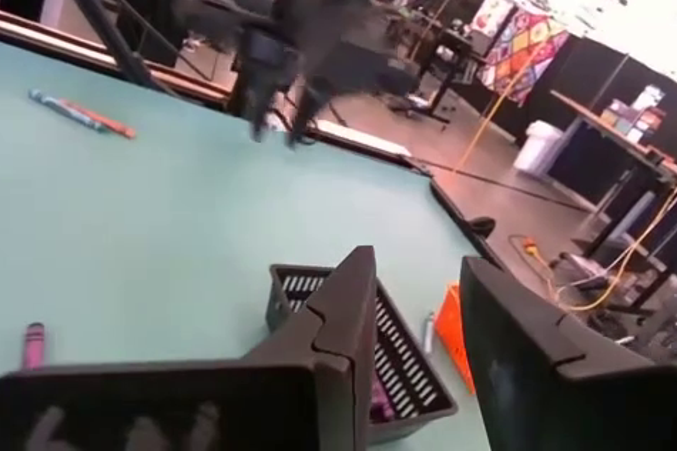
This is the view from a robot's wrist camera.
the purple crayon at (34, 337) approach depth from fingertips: 136 mm
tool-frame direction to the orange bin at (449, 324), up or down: down
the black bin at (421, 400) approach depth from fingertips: 188 mm
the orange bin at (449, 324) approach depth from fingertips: 316 mm
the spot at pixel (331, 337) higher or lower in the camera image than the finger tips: lower
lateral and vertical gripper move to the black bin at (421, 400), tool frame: 20 mm to the right and 223 mm down
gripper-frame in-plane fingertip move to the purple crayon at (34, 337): 224 mm to the left and 124 mm down
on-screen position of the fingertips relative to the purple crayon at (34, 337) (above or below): above
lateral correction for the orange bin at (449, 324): right
